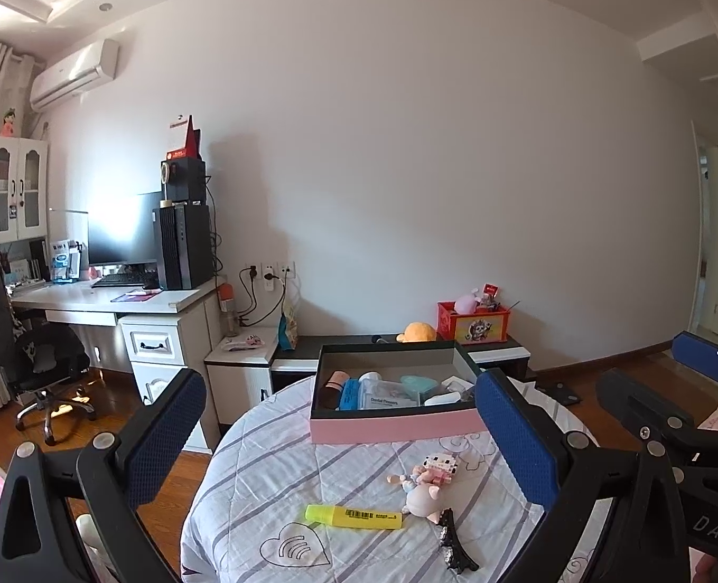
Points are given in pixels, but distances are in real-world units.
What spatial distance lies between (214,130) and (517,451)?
180.3 centimetres

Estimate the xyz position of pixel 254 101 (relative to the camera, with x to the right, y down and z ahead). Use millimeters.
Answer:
(-530, -981, 1413)

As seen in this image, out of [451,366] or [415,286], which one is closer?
[451,366]

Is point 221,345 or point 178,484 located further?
point 221,345

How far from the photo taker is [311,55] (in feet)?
4.515

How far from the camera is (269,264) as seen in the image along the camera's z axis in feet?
5.204

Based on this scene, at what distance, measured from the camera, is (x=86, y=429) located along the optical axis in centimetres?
118.7

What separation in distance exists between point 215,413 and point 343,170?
132.3 centimetres

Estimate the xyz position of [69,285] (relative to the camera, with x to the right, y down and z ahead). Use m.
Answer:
(-1.740, -0.008, 1.386)

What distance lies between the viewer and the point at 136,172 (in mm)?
1438

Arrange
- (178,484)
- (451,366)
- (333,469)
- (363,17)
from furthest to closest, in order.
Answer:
(363,17) → (178,484) → (451,366) → (333,469)

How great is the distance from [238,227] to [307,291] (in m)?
0.482

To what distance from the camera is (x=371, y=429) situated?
1.408 ft

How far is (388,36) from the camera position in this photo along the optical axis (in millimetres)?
1368

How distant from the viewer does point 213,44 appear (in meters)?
1.312

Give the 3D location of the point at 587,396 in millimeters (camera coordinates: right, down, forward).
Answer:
(1402, 655, 1554)

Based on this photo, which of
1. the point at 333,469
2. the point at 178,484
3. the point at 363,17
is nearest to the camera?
the point at 333,469

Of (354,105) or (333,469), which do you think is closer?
(333,469)

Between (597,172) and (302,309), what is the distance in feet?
6.628

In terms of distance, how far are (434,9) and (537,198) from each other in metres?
1.268

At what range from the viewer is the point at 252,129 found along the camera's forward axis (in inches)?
56.85

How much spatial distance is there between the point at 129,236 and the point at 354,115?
4.330 feet

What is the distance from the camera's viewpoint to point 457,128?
149.9 cm
